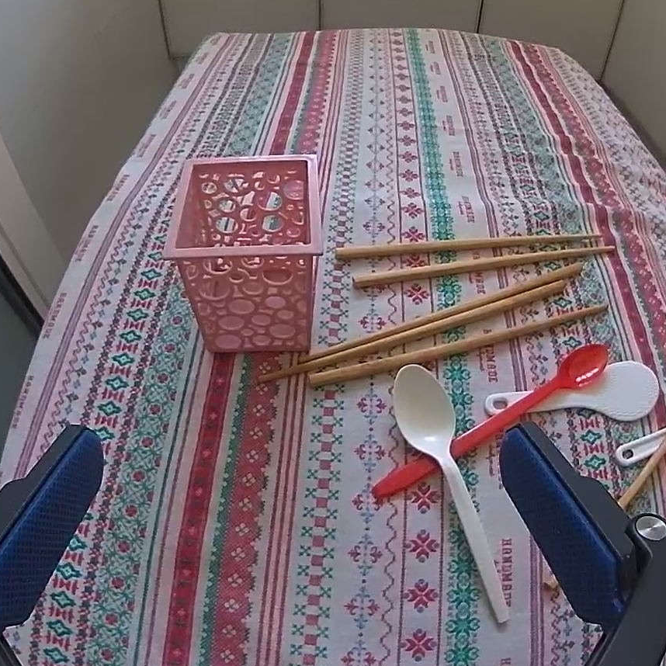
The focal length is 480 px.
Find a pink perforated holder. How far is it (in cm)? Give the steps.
Pixel: (246, 223)
Opposite edges: (241, 157), (244, 351)
Span in pixels = sqrt((244 - 241)**2 + (351 - 157)**2) = 194 px
Actual span ~ 12.0 cm
Depth = focal length * actual span / span in pixels = 480 * 12.0 / 194 = 29.7 cm
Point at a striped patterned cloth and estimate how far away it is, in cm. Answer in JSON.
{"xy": [233, 598], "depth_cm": 21.5}
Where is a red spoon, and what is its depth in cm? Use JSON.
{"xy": [582, 366], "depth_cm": 29.0}
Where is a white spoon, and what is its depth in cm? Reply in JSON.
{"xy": [423, 408], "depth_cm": 27.2}
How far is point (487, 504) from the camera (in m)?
0.246
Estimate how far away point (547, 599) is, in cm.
20.5
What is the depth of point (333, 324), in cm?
32.3
